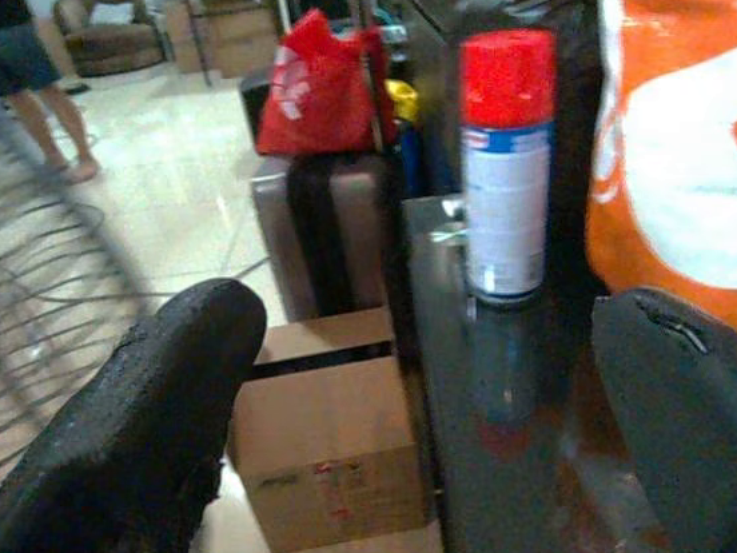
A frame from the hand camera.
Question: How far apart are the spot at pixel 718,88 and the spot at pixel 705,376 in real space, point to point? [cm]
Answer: ~25.2 cm

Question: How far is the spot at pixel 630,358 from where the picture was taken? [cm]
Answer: The spot at pixel 630,358 sits about 8.6 cm away.

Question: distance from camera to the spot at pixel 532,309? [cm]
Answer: About 44.0 cm from the camera.

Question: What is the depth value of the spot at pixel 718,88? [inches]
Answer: That's 10.2 in.

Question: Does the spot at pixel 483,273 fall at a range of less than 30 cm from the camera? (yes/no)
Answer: No

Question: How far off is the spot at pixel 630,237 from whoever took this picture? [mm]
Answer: The depth is 348 mm.

